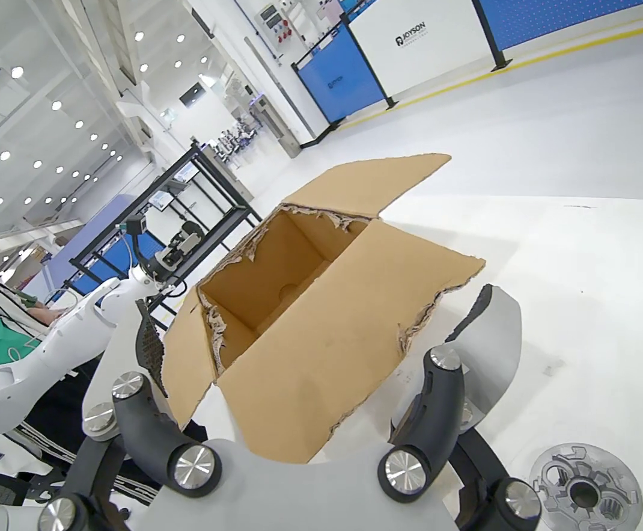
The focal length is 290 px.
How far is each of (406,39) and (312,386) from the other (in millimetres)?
3693

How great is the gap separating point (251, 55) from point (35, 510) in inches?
195.67

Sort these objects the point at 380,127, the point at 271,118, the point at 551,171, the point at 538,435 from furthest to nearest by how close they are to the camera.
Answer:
1. the point at 271,118
2. the point at 380,127
3. the point at 551,171
4. the point at 538,435

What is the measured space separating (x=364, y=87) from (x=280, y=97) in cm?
140.2

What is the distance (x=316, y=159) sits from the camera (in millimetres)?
4211

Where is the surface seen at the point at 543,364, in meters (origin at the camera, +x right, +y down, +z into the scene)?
(0.203, 0.093, 0.261)

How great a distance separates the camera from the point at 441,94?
292.4 cm

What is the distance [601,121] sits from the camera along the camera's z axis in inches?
53.28

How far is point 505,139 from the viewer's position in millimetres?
1754

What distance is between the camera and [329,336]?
251mm

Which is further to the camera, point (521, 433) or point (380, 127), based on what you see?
point (380, 127)

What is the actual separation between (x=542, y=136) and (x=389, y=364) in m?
1.920

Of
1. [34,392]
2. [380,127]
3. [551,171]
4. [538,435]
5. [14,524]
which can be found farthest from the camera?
[380,127]

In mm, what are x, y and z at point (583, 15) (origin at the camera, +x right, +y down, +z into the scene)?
(1796, -1714, 1874)

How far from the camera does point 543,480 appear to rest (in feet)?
0.674

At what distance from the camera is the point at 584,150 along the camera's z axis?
51.42 inches

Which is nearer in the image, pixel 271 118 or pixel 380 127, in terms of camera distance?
pixel 380 127

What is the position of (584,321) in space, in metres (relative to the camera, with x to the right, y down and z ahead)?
(0.245, 0.053, 0.264)

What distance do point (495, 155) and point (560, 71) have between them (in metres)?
0.857

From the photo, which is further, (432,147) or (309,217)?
(432,147)

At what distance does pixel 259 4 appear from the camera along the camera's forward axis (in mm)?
3816

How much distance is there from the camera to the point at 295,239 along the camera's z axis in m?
0.575

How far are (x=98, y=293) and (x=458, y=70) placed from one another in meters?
3.606
